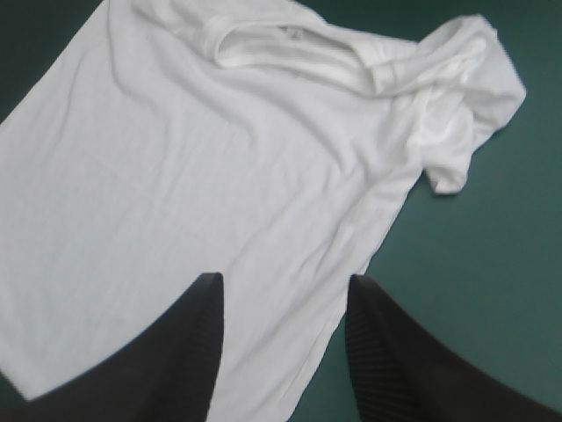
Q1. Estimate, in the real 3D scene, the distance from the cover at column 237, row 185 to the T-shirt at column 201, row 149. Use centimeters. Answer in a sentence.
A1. It comes to 5.7 cm.

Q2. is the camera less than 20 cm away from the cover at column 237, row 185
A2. nope

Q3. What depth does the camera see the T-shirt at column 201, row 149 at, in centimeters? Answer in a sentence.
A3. I'd say 44.1 cm.

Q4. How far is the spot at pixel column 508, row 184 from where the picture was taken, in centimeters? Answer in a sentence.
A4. It's 37.5 cm away.

